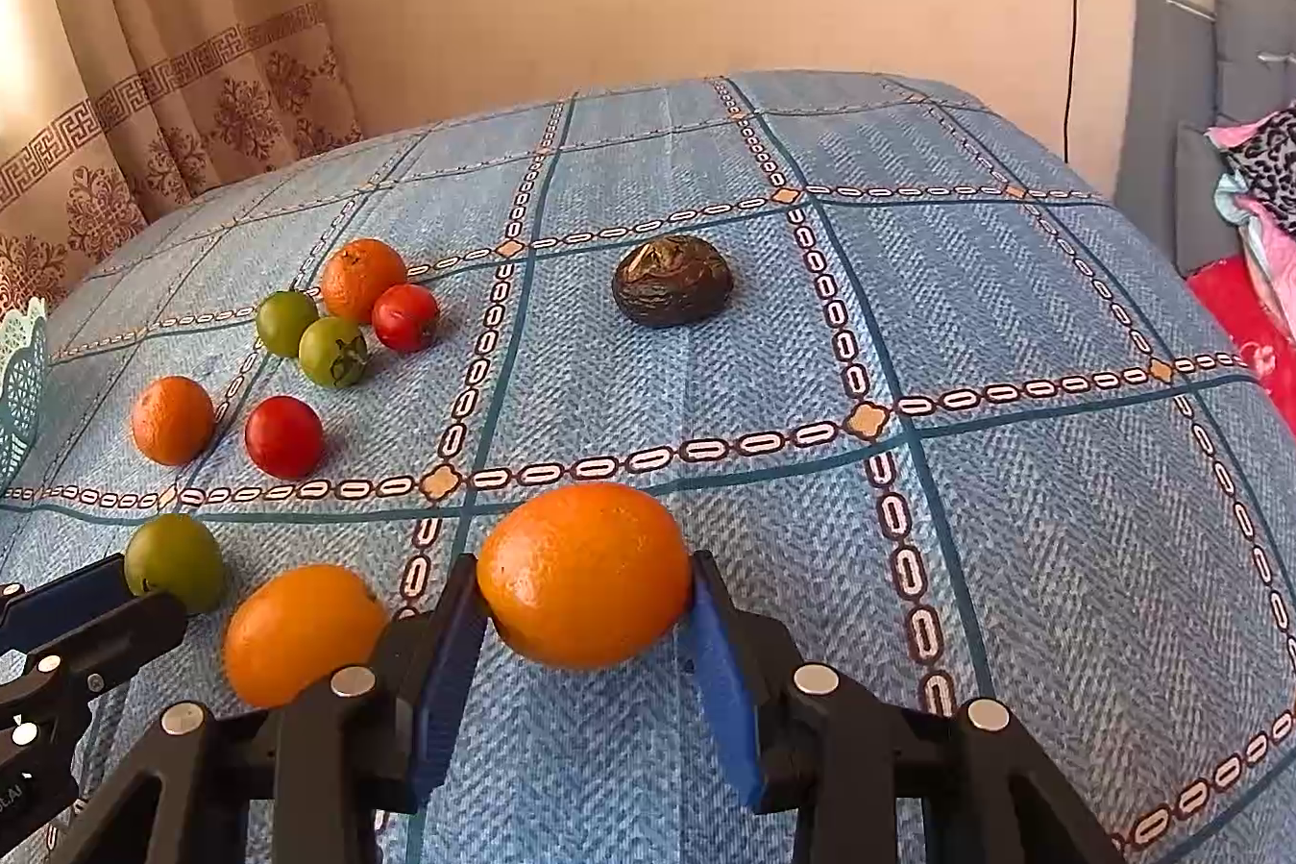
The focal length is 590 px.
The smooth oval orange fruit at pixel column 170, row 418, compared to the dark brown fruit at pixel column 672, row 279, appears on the left side in the image.
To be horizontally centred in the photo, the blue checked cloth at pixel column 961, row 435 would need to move left.
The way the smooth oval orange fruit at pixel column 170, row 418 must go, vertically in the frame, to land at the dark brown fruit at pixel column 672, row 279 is up.
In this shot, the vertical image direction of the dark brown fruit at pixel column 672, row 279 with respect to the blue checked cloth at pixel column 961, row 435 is up.
